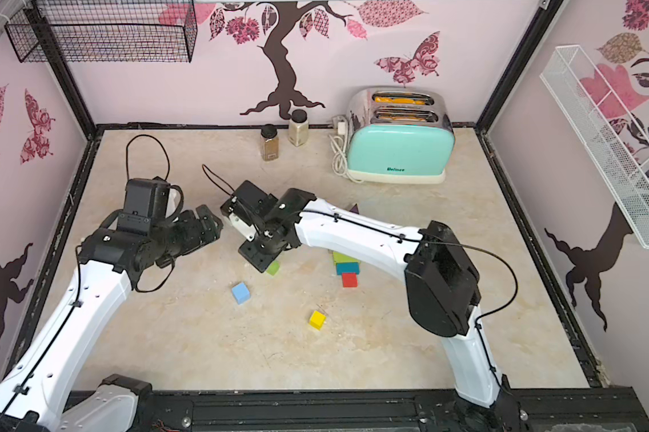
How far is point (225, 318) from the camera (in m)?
0.885
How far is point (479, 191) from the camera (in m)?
1.093
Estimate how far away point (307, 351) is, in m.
0.838
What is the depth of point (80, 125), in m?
1.224
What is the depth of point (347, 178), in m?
1.091
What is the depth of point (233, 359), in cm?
83.2
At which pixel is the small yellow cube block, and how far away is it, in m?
(318, 319), 0.857 m
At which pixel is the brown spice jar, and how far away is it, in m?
(271, 149), 1.127 m
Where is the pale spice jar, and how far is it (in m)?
(299, 124), 1.134 m
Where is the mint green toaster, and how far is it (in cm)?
(405, 134), 100.2 cm
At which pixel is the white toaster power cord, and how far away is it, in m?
(340, 146), 1.078 m
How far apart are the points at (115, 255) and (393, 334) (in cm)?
61.0
